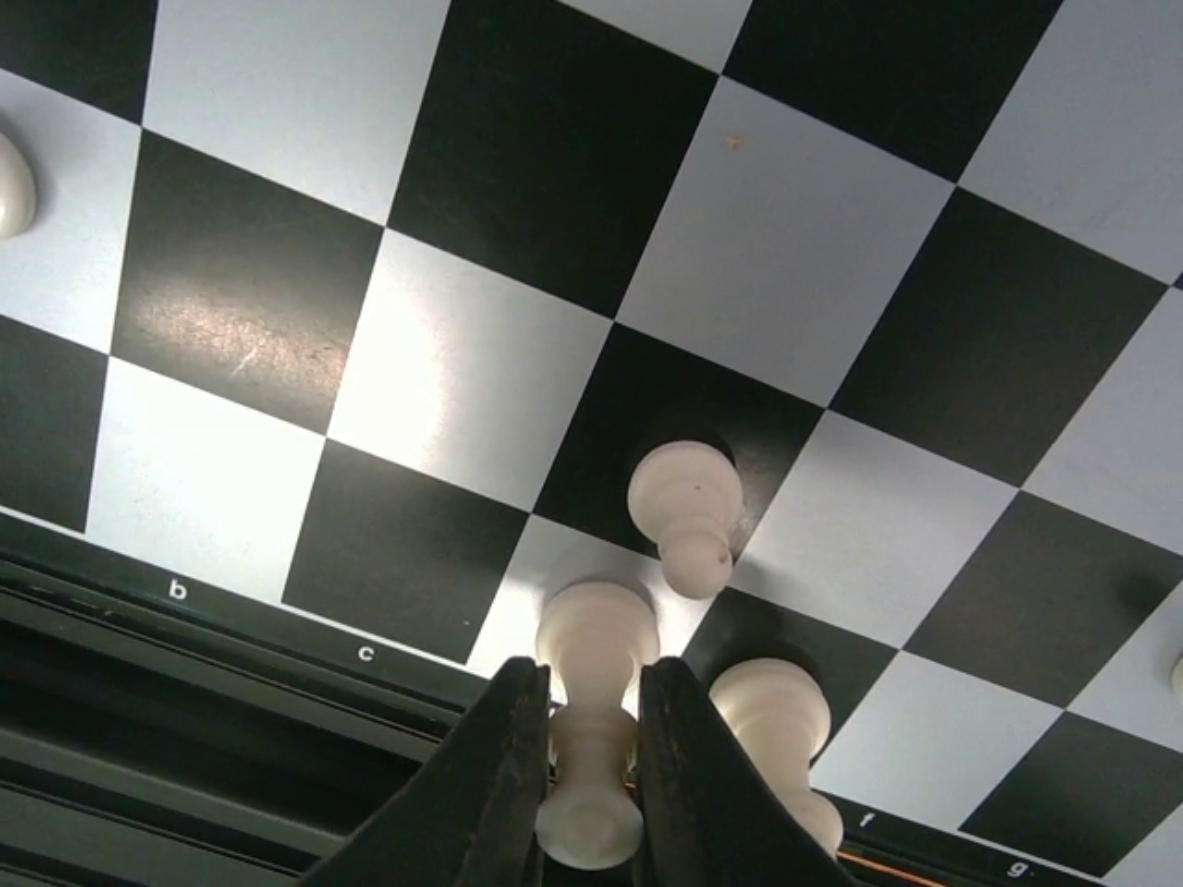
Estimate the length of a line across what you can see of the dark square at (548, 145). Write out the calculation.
Physical size ≈ 3.1 cm
Endpoints: (426, 95), (665, 193)
Size in pixels = √((665 - 426)² + (193 - 95)²) = 258 px
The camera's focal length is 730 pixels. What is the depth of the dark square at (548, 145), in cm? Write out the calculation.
Depth = focal length · physical size / size in pixels = 730 · 3.1 / 258 = 8.8 cm
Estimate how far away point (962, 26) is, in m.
0.081
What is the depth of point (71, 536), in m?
0.113
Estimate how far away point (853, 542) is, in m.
0.107
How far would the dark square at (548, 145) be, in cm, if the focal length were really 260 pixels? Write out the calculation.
Depth = focal length · physical size / size in pixels = 260 · 3.1 / 258 = 3.1 cm
